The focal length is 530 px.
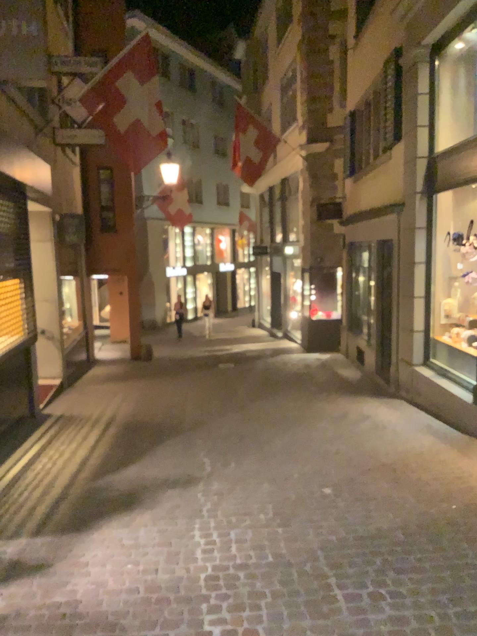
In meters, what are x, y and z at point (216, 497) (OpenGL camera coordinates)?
(-0.17, -1.44, -4.15)

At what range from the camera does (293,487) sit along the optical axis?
4309mm

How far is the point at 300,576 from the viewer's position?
300 centimetres

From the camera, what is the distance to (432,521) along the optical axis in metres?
3.62

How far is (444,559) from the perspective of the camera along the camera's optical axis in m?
3.13

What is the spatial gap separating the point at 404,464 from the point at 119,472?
2521 mm

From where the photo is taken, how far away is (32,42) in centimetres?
408

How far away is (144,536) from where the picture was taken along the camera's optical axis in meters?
3.49

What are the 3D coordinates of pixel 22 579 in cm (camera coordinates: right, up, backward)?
(-121, -151, -301)

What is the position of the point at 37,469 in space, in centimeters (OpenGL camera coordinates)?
(-180, -142, -479)

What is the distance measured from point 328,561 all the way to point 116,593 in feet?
3.98

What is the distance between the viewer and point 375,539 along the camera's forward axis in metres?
3.39

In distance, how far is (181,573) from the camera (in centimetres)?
304

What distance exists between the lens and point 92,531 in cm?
358
